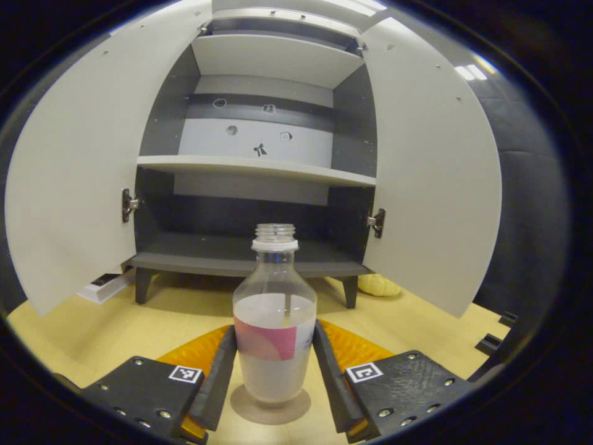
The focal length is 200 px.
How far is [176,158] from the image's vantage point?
0.259m

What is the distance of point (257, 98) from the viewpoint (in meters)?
0.522

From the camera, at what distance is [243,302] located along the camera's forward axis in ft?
0.330

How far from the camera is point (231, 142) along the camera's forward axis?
0.521 meters

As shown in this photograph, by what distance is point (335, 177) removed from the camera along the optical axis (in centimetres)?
34.2

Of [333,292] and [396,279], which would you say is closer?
[396,279]

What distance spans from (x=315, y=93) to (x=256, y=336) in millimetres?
791

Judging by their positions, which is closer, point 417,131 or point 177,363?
point 177,363

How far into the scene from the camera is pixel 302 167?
1.044 ft

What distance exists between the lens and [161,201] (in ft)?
1.299

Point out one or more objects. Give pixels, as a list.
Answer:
- water bottle [274,334]
- coaster [270,408]

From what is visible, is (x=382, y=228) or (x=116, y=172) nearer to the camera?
(x=116, y=172)

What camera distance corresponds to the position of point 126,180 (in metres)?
0.224

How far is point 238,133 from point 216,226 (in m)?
0.327

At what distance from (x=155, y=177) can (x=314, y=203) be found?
451mm

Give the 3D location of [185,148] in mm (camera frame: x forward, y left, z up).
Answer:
(475, 319, 254)

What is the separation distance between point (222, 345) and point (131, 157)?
0.340 meters

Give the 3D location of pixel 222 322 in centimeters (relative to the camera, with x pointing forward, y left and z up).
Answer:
(31.4, 13.6, -22.0)
